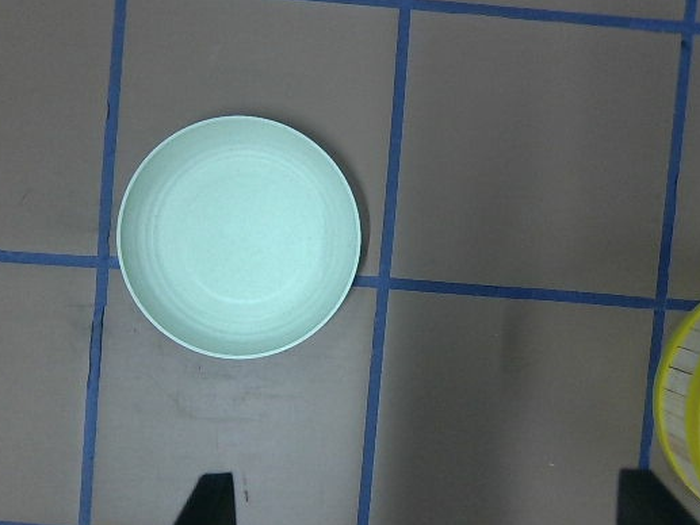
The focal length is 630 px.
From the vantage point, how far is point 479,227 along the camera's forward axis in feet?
1.772

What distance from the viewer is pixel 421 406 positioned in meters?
0.547

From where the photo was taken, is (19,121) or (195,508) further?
(19,121)

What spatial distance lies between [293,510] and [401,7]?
44.8 centimetres

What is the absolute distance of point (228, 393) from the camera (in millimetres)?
551

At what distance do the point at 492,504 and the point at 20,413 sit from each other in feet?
1.375

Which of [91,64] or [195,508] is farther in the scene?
[91,64]

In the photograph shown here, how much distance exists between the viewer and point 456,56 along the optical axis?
21.12 inches

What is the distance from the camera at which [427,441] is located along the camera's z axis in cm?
54.7

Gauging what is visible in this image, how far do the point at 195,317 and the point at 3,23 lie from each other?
0.991 ft

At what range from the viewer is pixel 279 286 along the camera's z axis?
544 mm

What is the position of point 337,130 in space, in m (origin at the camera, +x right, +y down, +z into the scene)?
(-0.010, -0.114, 0.541)

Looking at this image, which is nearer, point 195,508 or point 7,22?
point 195,508

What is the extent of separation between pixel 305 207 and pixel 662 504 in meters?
0.439

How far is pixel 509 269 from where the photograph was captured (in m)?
0.540

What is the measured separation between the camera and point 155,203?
0.540 meters

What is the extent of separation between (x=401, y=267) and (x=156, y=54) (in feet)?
0.916

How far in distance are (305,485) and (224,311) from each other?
0.168m

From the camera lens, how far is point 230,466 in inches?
21.79

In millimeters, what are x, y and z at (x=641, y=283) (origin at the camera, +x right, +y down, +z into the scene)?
(254, 18, 536)

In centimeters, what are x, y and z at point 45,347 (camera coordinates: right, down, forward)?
(-26.4, 7.3, 55.5)
